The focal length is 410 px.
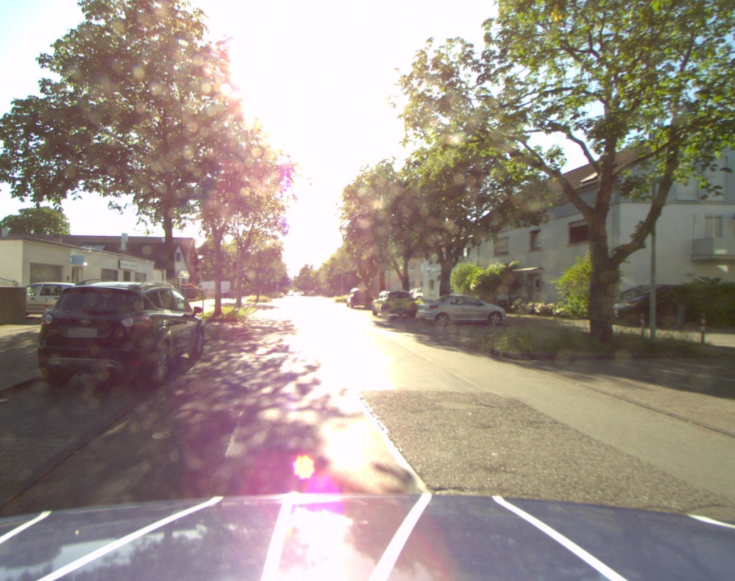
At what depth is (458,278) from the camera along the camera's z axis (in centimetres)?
3567

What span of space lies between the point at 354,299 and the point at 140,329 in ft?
92.8

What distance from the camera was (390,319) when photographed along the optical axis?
23.5 metres

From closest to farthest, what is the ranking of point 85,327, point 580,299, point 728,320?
point 85,327, point 728,320, point 580,299

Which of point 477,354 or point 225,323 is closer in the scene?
point 477,354

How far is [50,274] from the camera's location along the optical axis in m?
20.3

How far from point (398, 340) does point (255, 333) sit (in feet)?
16.7

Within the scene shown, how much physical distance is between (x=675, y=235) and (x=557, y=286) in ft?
19.7

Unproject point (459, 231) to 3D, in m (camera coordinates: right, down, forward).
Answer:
(4.13, -2.84, 20.96)

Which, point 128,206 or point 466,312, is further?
point 466,312

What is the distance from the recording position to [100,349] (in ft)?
16.8

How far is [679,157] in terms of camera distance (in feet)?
39.0

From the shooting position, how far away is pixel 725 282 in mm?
24790

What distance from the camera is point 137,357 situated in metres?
5.27

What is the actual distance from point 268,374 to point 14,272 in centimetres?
1586

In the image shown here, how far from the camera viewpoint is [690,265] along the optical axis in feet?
79.7

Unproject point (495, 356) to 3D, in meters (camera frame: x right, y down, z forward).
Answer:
(3.01, 1.63, 10.89)

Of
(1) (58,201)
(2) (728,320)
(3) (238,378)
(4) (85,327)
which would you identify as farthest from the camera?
(2) (728,320)

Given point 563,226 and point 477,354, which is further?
point 563,226

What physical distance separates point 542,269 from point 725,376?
20.1 meters

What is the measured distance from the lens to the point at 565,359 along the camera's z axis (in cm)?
1084

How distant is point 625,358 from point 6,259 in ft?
73.8

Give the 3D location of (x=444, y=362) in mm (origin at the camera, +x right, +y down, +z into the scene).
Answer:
(1682, 1689, 10138)
